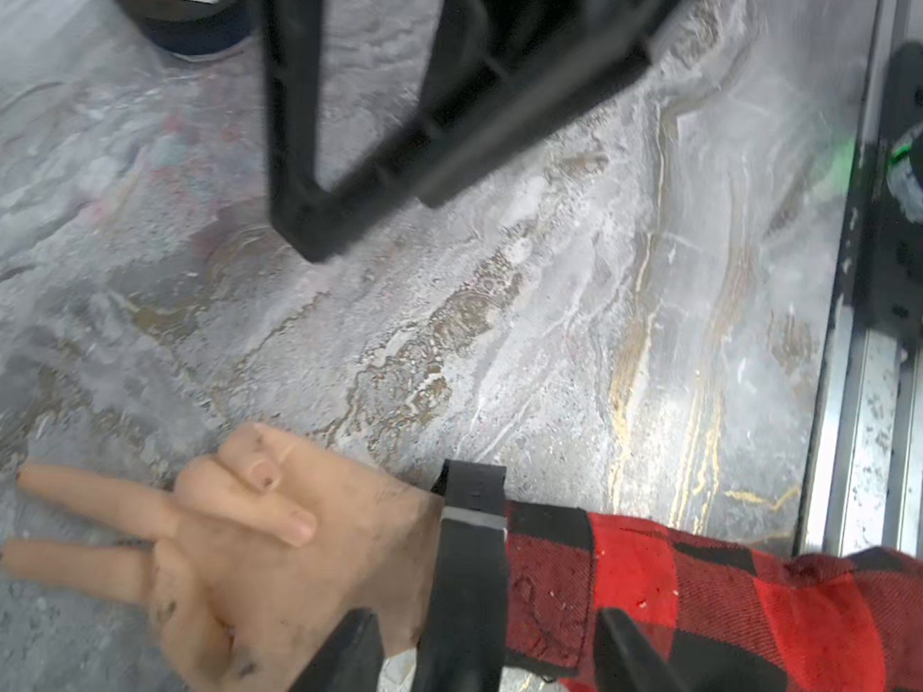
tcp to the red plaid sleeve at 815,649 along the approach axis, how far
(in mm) 40 millimetres
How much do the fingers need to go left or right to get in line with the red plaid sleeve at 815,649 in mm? right by 110 millimetres
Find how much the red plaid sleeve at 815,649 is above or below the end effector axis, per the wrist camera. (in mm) down by 62 millimetres
